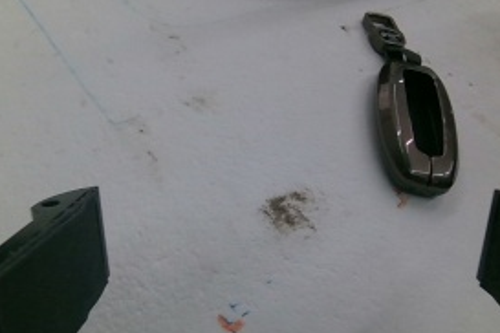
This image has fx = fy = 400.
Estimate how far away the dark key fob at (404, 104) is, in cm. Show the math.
Real span ~ 3.8 cm
Edges: (377, 108), (448, 98)
Span in the image = sqrt((448 - 377)**2 + (108 - 98)**2) = 72 px
Depth = focal length * real span / span in the image = 400 * 3.8 / 72 = 21.1 cm
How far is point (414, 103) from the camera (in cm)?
20.5
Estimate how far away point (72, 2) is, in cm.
23.4
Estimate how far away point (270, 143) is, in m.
0.193
